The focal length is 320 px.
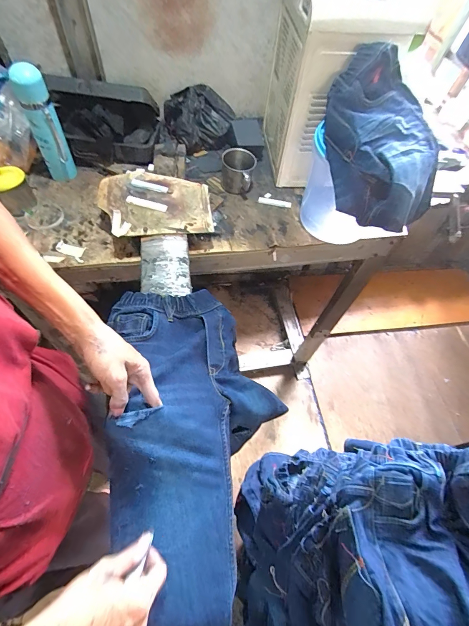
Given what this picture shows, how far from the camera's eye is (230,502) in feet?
1.484

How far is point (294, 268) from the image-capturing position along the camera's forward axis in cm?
170.4

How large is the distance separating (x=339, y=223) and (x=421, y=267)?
1306mm

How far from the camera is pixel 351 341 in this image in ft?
5.262

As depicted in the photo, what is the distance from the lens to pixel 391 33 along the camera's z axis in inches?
24.42

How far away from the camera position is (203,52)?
895 millimetres

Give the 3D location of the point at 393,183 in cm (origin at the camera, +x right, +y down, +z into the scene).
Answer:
(26.4, -21.2, 56.4)

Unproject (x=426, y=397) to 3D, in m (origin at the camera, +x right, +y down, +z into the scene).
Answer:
(0.891, 0.408, 1.513)

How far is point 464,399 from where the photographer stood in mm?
1546

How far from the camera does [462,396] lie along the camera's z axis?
1.554 m

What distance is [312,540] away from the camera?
1.925 feet

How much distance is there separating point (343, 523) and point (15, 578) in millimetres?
424

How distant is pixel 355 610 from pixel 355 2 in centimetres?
91.0

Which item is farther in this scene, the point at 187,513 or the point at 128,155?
the point at 128,155

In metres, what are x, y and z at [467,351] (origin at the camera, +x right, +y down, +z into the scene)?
(1.198, 0.212, 1.693)

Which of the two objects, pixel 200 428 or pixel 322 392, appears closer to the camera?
pixel 200 428

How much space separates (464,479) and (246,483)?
71.0cm

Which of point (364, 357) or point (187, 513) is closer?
point (187, 513)

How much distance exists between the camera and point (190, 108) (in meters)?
0.844

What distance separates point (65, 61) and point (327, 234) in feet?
2.784

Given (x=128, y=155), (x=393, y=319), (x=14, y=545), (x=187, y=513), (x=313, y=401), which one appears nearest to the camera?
(x=14, y=545)

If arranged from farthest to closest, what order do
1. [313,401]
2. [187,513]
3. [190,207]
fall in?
[313,401] → [190,207] → [187,513]

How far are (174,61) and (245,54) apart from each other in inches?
7.52
